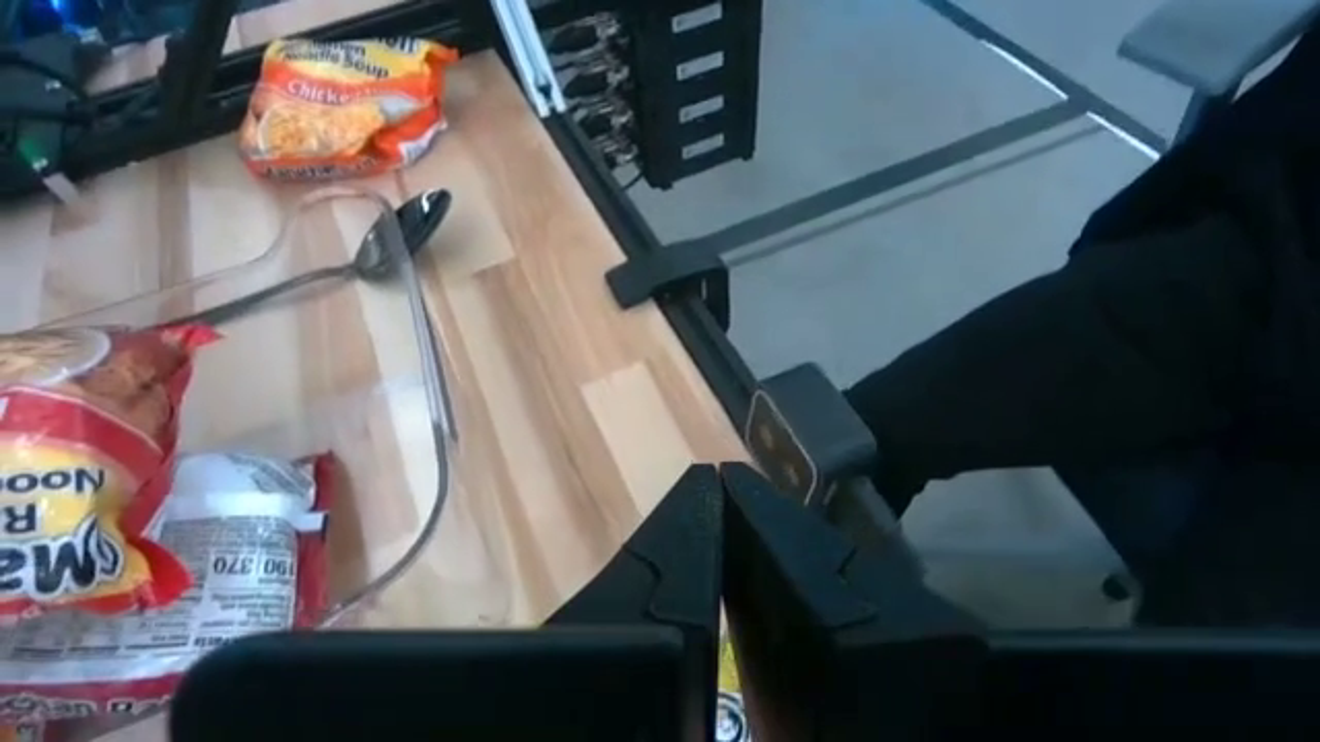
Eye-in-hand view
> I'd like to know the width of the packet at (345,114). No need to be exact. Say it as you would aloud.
One hundred nineteen millimetres
